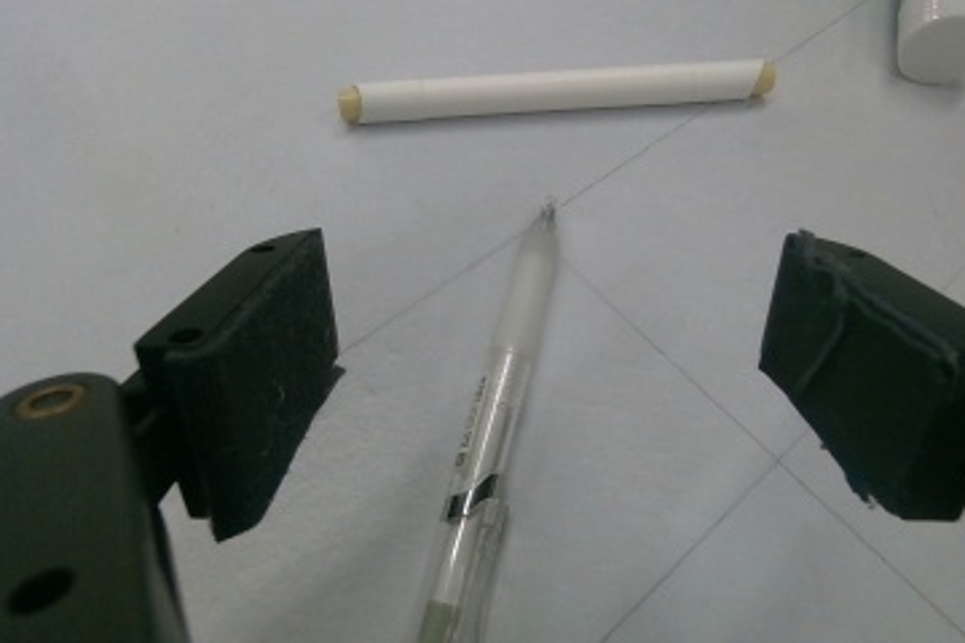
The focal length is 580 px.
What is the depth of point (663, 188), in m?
0.183
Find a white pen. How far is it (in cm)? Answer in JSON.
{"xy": [475, 515], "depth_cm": 13.1}
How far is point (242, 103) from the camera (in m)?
0.204
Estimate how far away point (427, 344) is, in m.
0.156
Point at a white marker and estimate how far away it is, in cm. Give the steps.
Position in the image: (395, 100)
Endpoints: (339, 104), (772, 78)
Apparent size = sqrt((772 - 339)^2 + (104 - 78)^2) = 434 px
True size ≈ 14.5 cm
Distance = focal length * true size / apparent size = 580 * 14.5 / 434 = 19.4 cm
